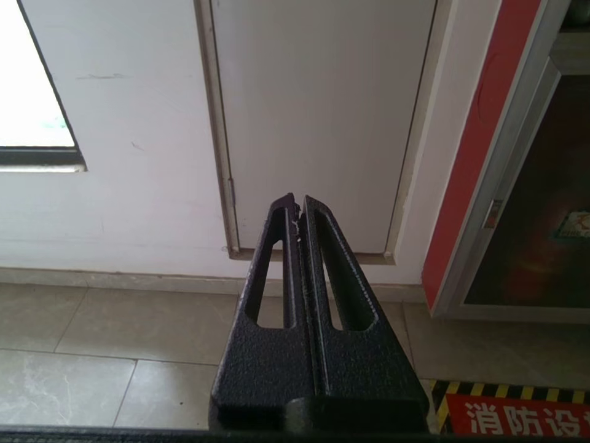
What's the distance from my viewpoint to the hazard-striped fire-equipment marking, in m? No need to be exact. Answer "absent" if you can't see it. Around 1.2m.
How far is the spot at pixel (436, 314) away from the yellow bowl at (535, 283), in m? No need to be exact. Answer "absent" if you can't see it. absent
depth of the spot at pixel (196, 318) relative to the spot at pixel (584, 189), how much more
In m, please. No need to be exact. 0.5m behind.
